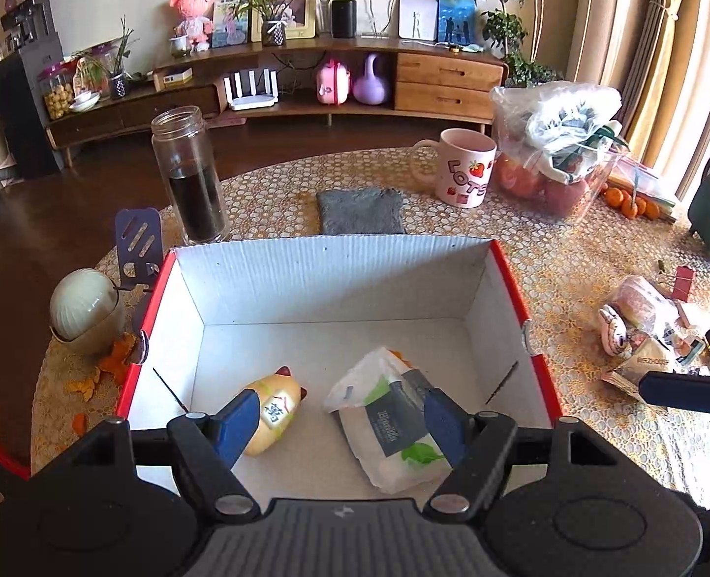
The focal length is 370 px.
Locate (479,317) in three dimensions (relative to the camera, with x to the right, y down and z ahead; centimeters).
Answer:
(11.7, 2.6, 33.1)

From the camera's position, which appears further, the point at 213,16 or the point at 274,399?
the point at 213,16

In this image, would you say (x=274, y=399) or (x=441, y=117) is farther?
(x=441, y=117)

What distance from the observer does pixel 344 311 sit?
0.35m

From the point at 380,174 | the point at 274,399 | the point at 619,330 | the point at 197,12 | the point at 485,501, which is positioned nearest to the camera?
the point at 485,501

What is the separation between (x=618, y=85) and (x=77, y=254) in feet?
8.47

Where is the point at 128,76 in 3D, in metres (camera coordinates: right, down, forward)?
(-1.234, -1.204, 1.506)

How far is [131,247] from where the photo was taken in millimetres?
314

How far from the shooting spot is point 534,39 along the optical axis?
132.0cm

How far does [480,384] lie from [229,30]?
6.591 ft

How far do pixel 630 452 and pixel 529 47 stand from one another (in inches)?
73.80

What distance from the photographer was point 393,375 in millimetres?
272

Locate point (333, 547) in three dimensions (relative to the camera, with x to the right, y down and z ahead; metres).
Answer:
(-0.003, 0.041, 0.048)

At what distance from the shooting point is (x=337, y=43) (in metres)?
1.46

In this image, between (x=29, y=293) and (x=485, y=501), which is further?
(x=29, y=293)

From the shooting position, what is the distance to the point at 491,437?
0.09 meters

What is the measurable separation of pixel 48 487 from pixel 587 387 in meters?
0.41

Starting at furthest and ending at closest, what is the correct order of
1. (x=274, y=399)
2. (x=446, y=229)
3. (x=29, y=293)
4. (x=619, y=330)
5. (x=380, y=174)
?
(x=29, y=293) → (x=380, y=174) → (x=446, y=229) → (x=619, y=330) → (x=274, y=399)

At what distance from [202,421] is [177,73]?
1.95 metres

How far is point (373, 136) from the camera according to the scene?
1702mm

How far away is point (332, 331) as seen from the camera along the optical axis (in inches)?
14.19

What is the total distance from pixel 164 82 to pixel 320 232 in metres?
1.64

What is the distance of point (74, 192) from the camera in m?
1.51
